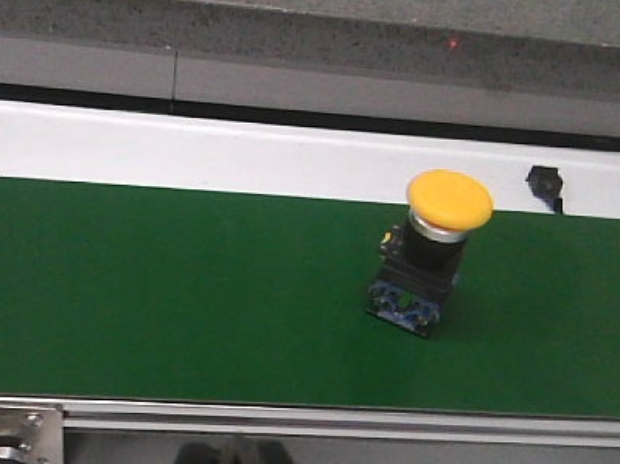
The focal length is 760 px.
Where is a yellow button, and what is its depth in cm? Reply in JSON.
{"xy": [449, 200], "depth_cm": 34.2}
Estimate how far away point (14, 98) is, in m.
0.588
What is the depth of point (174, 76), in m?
0.580
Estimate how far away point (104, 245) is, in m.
0.394
